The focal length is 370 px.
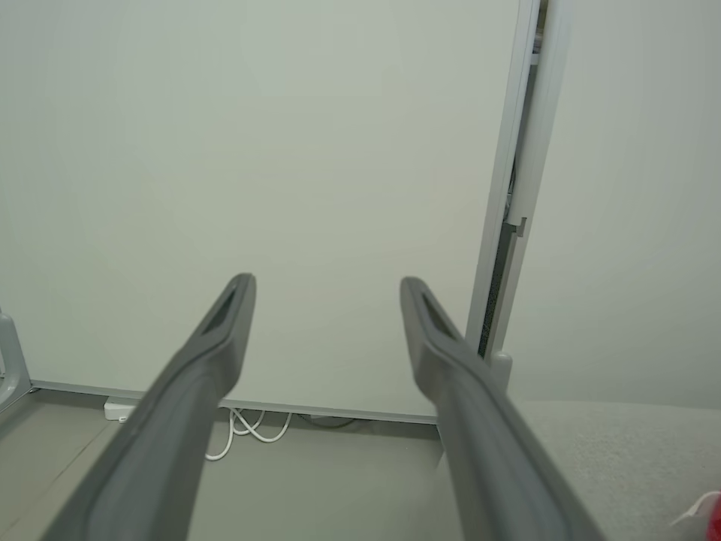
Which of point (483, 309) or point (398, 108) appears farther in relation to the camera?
point (483, 309)

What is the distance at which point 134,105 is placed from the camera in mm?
572

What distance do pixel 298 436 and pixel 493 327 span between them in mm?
466

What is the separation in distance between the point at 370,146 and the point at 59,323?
0.727 metres

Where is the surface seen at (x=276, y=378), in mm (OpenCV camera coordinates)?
(-175, 222, 746)

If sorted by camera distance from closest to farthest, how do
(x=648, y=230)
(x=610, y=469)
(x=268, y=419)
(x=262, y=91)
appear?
1. (x=610, y=469)
2. (x=262, y=91)
3. (x=648, y=230)
4. (x=268, y=419)

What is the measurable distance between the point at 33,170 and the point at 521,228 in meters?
0.874

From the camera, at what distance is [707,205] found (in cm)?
62.4

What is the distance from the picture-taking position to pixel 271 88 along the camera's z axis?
1.856 ft

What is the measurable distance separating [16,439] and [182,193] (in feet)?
2.134

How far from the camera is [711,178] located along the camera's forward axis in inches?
23.99

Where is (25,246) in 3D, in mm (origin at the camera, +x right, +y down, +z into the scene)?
(-658, -46, 654)

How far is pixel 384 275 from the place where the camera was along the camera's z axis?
670mm

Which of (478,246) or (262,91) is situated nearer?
(262,91)

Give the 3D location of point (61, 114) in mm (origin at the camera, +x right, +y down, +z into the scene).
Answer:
(-514, -269, 575)

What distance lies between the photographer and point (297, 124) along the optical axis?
0.584 m

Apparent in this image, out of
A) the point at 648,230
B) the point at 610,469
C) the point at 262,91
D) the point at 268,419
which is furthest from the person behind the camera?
the point at 268,419

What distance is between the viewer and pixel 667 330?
0.702 metres

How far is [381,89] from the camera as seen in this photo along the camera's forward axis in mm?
567

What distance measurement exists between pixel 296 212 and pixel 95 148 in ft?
1.207

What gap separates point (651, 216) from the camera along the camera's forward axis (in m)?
0.631

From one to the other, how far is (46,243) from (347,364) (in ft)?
2.078

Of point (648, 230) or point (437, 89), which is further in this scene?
point (648, 230)
